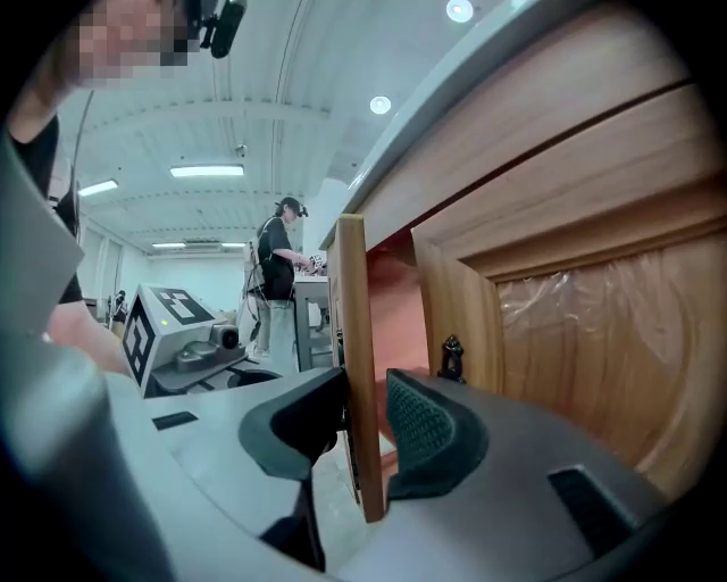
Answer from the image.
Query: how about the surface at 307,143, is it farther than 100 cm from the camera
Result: Yes.
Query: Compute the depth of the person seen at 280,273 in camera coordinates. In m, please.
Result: 1.114
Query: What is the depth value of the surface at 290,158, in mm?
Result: 2231
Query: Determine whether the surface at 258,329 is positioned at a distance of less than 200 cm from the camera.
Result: Yes.
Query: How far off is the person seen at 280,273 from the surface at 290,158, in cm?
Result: 230.5
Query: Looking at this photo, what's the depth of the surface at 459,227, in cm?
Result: 9.6
